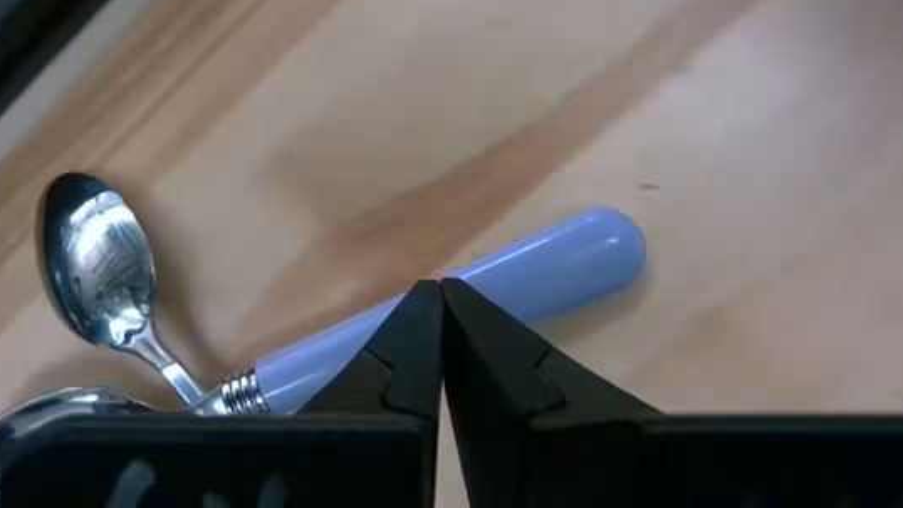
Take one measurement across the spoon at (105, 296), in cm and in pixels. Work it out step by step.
True size ≈ 2.1 cm
Edge pixels: (59, 314), (155, 278)
Apparent size = √((155 - 59)² + (314 - 278)²) = 103 px
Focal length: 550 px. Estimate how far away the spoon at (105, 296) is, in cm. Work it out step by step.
Distance from the camera = focal length × true size / apparent size = 550 × 2.1 / 103 = 11.2 cm
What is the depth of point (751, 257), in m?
0.105
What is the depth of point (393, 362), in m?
0.069
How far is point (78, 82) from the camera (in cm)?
11.6
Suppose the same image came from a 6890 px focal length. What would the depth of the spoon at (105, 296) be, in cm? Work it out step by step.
Distance from the camera = focal length × true size / apparent size = 6890 × 2.1 / 103 = 140.5 cm
